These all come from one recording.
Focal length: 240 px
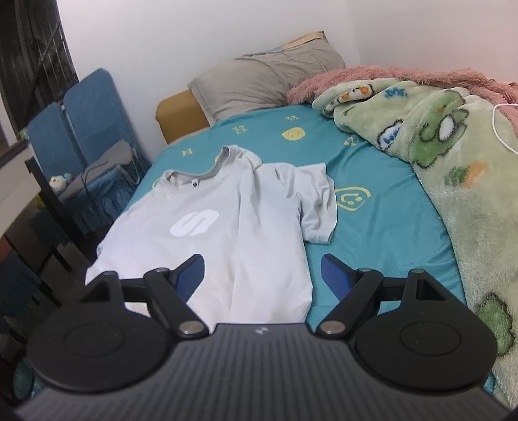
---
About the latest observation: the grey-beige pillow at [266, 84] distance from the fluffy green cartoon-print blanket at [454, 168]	81.4 cm.
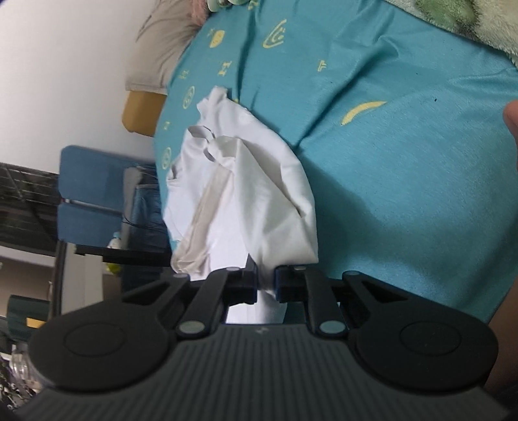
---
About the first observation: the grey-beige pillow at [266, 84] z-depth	90.2 cm.
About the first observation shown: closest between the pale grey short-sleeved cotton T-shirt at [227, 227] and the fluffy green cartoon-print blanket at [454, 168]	The fluffy green cartoon-print blanket.
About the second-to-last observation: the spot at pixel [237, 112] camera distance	90.1 cm.
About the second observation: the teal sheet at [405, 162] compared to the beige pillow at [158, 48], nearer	The teal sheet.
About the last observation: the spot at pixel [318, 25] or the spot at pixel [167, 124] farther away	The spot at pixel [167, 124].
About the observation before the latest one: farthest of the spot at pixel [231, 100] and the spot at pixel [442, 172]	The spot at pixel [231, 100].
